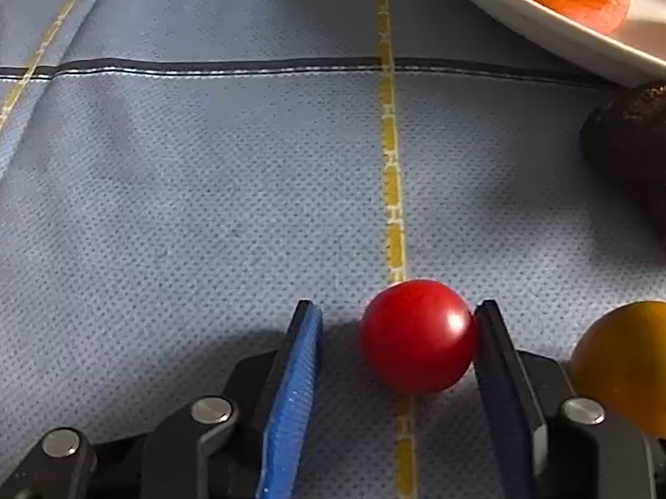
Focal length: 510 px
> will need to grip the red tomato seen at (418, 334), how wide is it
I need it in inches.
1.0 in
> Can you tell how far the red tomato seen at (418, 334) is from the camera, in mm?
105 mm
